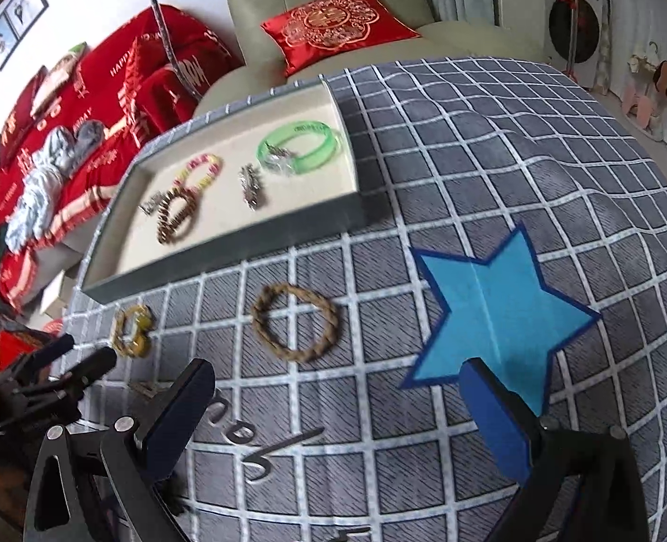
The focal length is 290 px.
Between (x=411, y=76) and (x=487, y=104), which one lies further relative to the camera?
(x=411, y=76)

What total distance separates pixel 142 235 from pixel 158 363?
0.162 metres

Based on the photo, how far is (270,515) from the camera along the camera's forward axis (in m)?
0.117

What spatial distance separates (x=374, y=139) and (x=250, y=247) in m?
0.152

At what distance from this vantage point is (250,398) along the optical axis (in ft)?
0.519

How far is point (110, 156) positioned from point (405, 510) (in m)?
1.260

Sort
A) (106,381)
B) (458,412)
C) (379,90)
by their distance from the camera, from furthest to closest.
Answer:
(379,90) → (106,381) → (458,412)

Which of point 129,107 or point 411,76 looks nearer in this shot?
point 411,76

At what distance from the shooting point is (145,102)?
25.00 inches

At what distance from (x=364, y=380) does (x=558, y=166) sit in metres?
0.230

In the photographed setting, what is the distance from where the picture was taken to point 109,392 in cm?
18.5

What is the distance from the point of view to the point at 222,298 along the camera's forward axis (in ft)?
0.659

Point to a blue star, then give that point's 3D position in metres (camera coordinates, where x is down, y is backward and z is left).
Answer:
[499,306], at (0.020, -0.149, -0.097)

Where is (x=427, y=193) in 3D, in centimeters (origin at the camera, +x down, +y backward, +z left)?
(-5.8, -20.3, -7.0)

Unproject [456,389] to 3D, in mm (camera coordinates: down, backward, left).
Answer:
(62, -133, -64)

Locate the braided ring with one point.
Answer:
[296,323]

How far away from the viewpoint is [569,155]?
0.623 feet

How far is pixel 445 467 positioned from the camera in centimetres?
11.4

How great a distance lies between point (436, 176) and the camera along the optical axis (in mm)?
210
